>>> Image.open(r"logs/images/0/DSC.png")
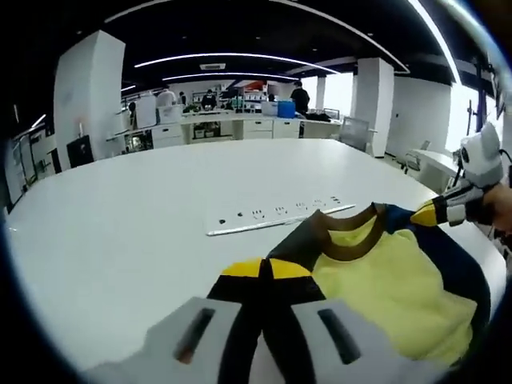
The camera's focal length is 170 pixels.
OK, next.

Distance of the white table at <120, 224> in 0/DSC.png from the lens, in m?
~0.224 m
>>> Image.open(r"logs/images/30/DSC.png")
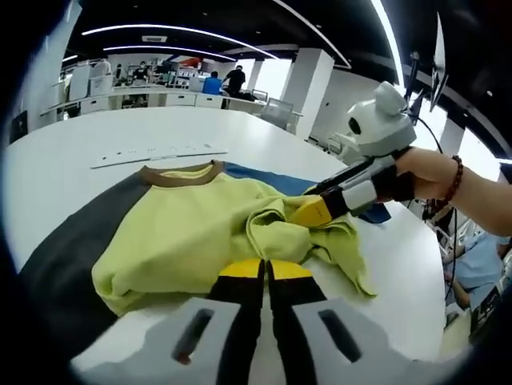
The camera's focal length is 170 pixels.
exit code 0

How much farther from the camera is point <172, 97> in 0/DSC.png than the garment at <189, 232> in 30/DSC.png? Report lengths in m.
3.052 m
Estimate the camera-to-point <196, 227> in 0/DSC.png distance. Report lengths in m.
~0.247 m
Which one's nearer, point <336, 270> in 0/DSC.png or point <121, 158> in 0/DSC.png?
Point <336, 270> in 0/DSC.png
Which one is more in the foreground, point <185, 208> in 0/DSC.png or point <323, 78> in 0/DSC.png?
Point <185, 208> in 0/DSC.png
